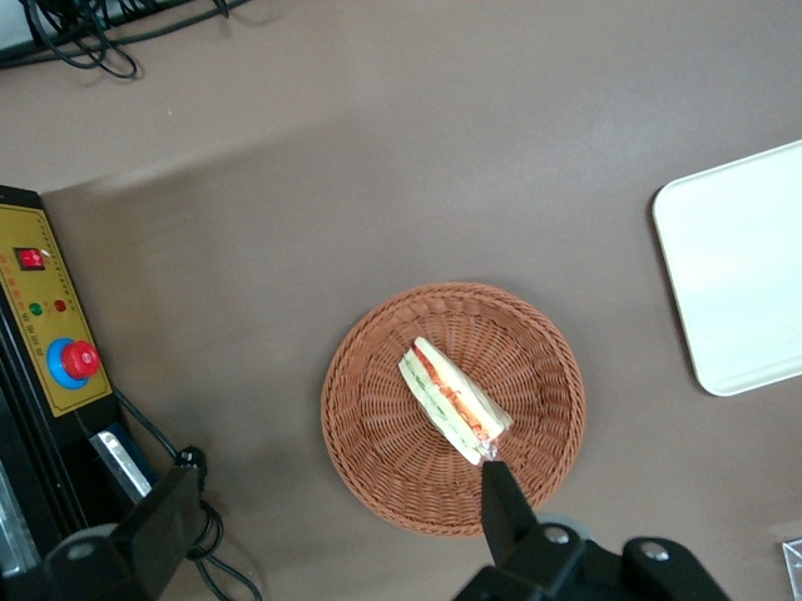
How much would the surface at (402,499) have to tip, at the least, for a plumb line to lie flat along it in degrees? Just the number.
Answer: 39
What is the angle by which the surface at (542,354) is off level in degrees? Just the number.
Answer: 58
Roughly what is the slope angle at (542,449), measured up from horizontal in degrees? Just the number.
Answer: 52
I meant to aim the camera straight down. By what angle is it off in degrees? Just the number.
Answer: 6
